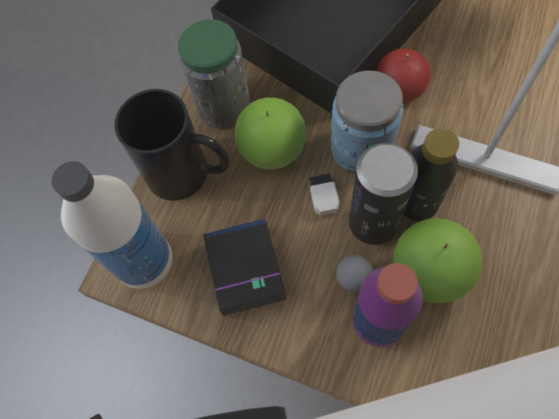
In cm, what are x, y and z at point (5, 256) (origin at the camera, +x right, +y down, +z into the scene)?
(-70.9, 12.2, 143.5)

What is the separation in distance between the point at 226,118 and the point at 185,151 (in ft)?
0.34

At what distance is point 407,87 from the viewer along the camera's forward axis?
0.64m

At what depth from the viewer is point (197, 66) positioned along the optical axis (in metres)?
0.58

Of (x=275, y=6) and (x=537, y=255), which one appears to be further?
(x=275, y=6)

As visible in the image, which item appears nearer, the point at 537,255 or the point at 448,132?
the point at 448,132

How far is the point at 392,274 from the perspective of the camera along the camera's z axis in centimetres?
45.4

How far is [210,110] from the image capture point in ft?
2.13

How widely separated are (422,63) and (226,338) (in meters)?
0.37

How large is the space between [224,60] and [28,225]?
109.1cm

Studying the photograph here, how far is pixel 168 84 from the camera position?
1.61 m

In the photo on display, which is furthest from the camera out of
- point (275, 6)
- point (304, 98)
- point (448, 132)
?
point (275, 6)

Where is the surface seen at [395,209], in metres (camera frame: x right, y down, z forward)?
(0.107, 0.000, 0.531)

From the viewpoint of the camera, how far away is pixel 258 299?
575 mm

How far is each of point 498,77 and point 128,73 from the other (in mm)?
1202

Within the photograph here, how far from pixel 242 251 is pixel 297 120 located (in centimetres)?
15.2

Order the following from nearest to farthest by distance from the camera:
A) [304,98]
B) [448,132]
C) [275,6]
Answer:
[448,132], [304,98], [275,6]

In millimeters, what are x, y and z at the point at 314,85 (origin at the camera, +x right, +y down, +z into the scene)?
(40, -144, 662)

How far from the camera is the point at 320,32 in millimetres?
732

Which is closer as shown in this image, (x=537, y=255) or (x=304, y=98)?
(x=537, y=255)

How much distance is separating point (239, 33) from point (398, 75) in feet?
0.64

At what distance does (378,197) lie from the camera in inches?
19.84

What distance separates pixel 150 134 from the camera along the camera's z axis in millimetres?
640
